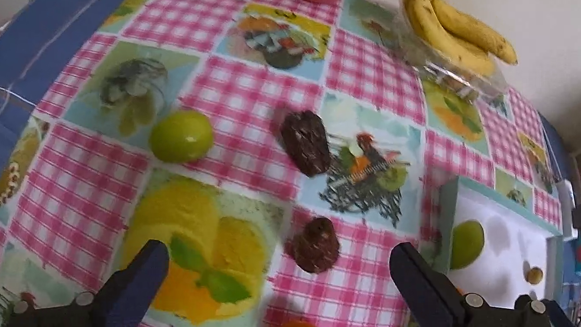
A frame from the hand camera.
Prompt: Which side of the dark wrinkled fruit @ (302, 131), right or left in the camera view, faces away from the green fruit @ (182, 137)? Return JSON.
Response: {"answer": "right"}

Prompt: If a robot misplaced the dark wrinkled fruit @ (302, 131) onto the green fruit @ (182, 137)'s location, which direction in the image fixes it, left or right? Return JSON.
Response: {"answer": "right"}

